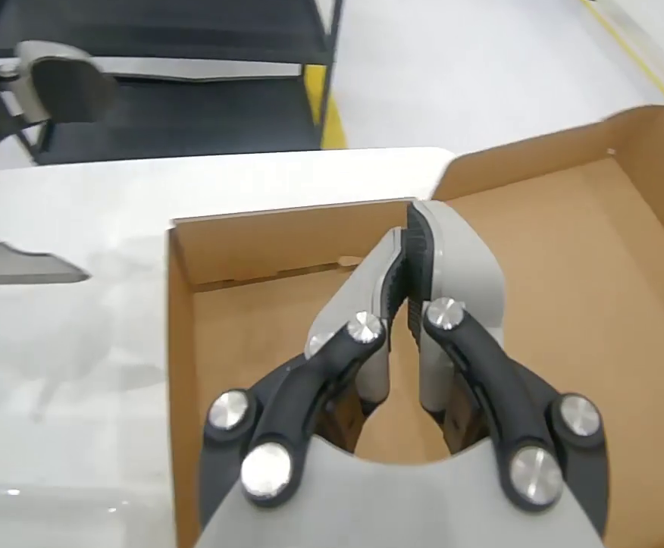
Q1. What distance is the black shelf cart @ (x=151, y=18) from the camera at (centimetres)? No need to be exact. Tell me briefly.
A1. The camera is 88 cm from the black shelf cart @ (x=151, y=18).

Q2. Quick one: depth of pixel (x=158, y=123) (centimetres)? No need to be exact. Tell me briefly.
A2. About 125 cm from the camera.

Q3. Report the depth value at pixel (x=525, y=176). Use centimetres. No need to be exact. Tell me briefly.
A3. 32 cm from the camera.

Q4. How far from the camera would you say pixel (x=468, y=31) is (centimetres)? No need to be exact. Tell me briefly.
A4. Roughly 193 cm.

